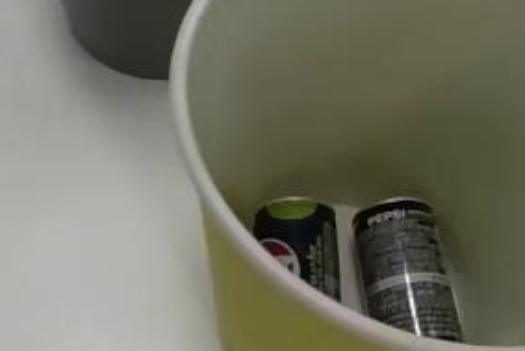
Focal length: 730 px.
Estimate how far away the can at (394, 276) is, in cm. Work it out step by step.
Physical span ~ 4.9 cm
Edge pixels: (363, 283), (446, 265)
Span in the image = sqrt((446 - 363)**2 + (283 - 265)**2) = 85 px
Distance from the camera = focal length * physical span / span in the image = 730 * 4.9 / 85 = 42.1 cm
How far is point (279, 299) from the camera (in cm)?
23.7
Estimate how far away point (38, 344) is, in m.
0.443
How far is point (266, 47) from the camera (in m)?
0.347
